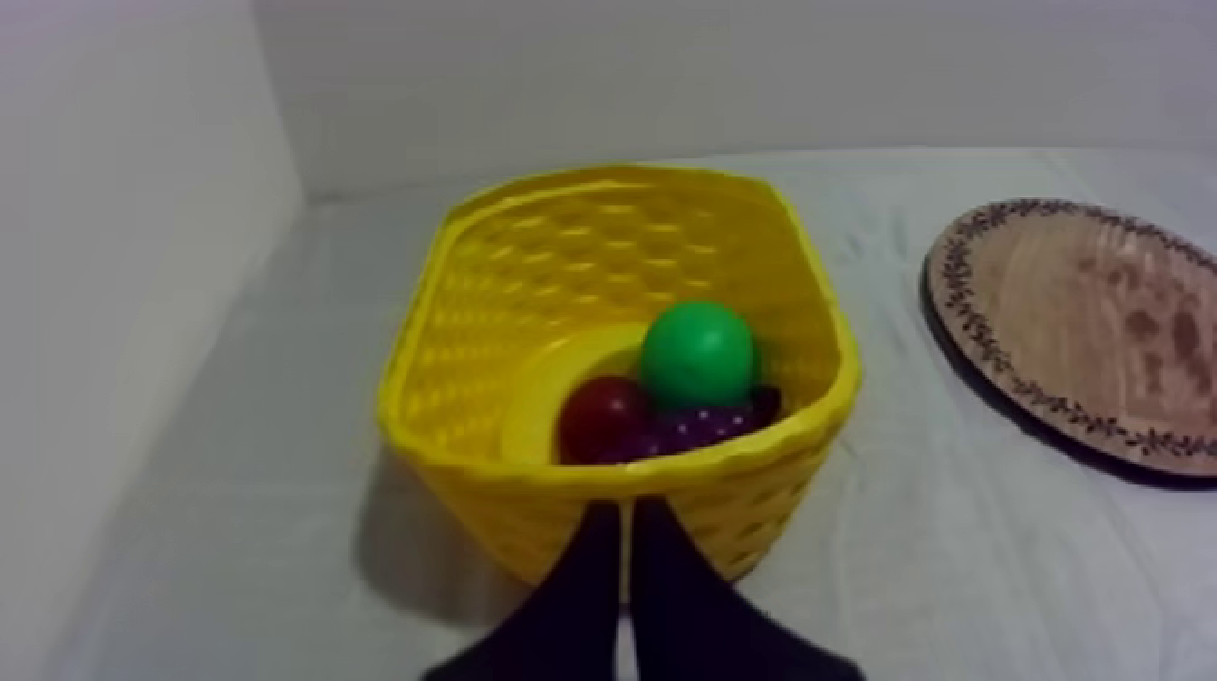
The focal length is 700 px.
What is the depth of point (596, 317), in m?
0.427
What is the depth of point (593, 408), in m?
0.333
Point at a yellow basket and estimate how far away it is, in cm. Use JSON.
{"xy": [580, 247], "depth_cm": 40.7}
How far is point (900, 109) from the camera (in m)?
0.611
